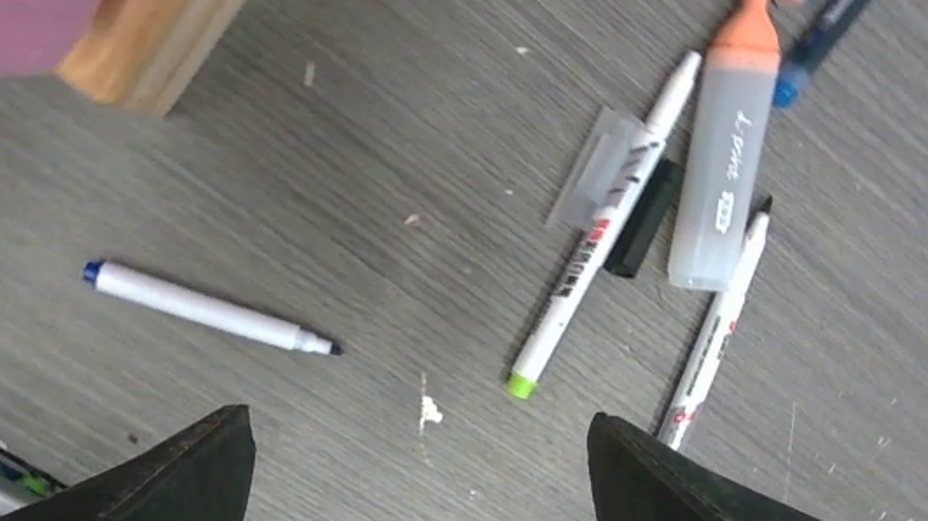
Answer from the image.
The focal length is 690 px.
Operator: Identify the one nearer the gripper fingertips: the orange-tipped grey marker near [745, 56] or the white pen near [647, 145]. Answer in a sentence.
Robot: The white pen, it's closer.
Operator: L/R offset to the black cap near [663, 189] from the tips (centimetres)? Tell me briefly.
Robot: Maybe 8.1 centimetres right.
